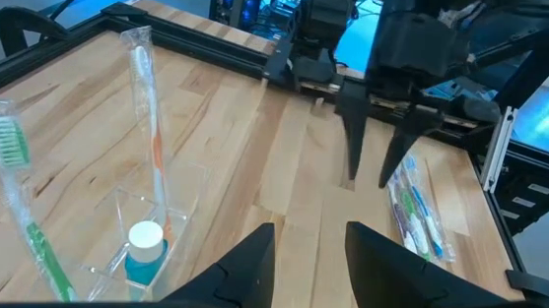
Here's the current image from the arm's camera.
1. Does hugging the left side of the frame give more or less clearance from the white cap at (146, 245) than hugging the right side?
less
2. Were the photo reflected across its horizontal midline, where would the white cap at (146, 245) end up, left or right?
left
